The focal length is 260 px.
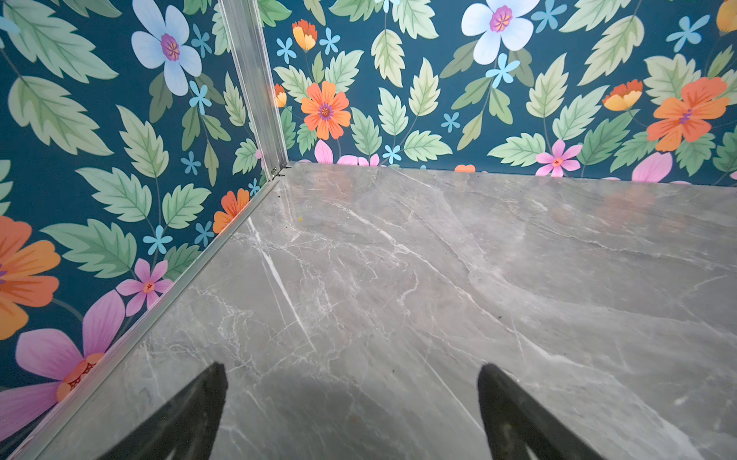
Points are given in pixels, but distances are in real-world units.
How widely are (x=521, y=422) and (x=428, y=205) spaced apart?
289 mm

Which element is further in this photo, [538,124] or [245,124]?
[245,124]

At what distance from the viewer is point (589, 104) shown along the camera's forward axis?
35.2 cm

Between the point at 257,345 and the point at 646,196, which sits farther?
the point at 646,196

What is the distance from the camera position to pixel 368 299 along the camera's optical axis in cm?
23.5

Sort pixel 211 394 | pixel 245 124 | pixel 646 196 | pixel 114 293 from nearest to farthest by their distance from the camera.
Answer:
pixel 211 394 < pixel 114 293 < pixel 646 196 < pixel 245 124

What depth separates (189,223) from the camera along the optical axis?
0.349 meters

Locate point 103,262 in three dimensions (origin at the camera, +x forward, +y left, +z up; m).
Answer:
(0.256, 0.249, -0.028)

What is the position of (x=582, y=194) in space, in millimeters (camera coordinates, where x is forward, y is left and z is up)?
(339, -301, 47)

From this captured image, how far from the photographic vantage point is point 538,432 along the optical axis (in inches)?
2.50

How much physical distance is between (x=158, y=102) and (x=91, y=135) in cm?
8.2

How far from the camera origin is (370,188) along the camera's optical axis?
381 mm

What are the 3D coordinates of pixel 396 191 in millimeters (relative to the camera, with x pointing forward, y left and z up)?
(372, -61, 56)

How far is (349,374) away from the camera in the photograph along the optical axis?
0.187 m

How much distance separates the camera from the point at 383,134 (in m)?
0.441

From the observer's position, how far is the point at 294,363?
19.6 cm

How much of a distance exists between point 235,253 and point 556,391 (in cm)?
30.4

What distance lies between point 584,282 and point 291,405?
26.9cm

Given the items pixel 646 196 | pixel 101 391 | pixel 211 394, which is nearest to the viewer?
pixel 211 394

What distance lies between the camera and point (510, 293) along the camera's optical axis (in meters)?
0.232

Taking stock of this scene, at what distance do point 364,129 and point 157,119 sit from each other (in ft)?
0.944

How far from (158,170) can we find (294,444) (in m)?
0.307
